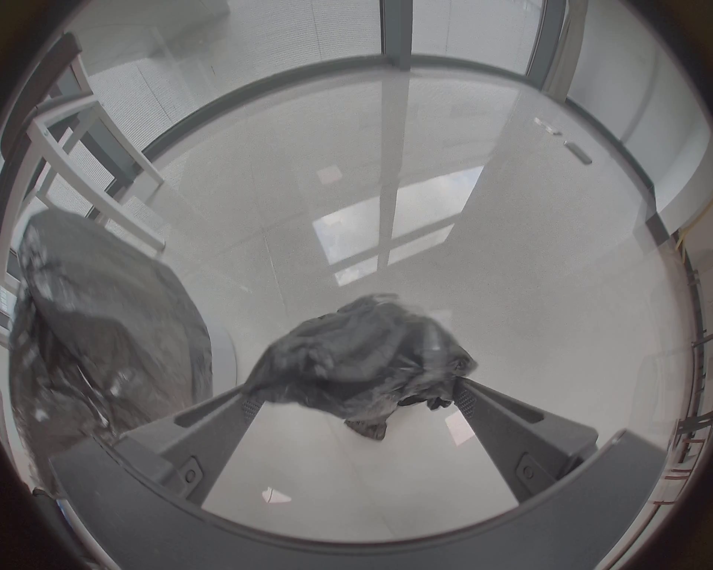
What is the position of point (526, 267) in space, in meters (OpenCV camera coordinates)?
(0.261, -0.027, 0.232)

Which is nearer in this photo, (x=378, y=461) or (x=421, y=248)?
(x=378, y=461)

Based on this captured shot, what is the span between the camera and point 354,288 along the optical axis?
243 mm

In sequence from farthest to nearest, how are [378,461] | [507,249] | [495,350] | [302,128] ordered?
[302,128]
[507,249]
[495,350]
[378,461]

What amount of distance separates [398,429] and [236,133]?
847mm

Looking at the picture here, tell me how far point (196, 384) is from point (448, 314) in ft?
0.861

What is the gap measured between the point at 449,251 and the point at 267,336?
0.889 ft

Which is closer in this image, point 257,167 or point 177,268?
point 177,268

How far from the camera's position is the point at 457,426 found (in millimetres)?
170

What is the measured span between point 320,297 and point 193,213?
37.8 cm

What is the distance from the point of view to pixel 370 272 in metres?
0.249

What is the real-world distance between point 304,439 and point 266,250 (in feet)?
0.861

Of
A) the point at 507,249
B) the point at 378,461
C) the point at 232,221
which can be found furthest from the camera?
the point at 232,221

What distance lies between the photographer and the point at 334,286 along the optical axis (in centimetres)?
24.6

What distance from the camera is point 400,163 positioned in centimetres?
32.8

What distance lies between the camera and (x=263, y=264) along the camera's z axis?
269 millimetres

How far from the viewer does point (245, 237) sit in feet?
0.958

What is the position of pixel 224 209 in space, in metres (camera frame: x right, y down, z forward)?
(-0.263, -0.153, 0.326)

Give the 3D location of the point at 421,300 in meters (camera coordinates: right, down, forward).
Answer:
(0.082, 0.018, 0.229)

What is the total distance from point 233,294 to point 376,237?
228mm

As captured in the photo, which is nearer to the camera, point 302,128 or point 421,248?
point 421,248

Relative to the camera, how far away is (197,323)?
0.455 ft

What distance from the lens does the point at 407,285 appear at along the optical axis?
0.238m
